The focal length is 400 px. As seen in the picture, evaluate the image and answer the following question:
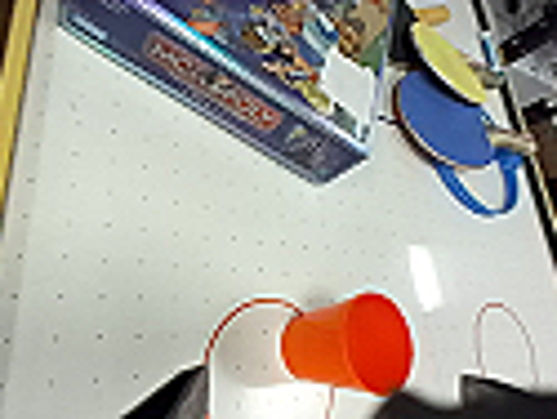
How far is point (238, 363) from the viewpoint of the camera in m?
0.32

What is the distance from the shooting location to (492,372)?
0.49 metres

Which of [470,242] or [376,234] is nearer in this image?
[376,234]

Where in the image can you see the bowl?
(238,323)

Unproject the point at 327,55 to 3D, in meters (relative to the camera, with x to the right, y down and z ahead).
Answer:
(0.046, -0.146, 0.384)

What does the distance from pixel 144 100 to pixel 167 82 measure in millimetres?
25

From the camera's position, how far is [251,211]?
370mm

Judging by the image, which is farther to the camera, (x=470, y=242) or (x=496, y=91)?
(x=496, y=91)

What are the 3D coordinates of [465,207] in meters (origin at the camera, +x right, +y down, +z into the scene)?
(0.261, -0.003, 0.572)

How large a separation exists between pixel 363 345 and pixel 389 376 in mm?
40

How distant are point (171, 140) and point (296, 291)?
0.573 feet

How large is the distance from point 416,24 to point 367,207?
1.079ft

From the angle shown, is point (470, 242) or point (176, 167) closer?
point (176, 167)

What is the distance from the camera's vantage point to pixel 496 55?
2.565 feet

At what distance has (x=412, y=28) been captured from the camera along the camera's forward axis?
59.7cm

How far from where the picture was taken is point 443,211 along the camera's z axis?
0.54 meters

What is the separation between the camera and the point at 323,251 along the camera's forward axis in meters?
0.40

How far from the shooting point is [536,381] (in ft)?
1.75
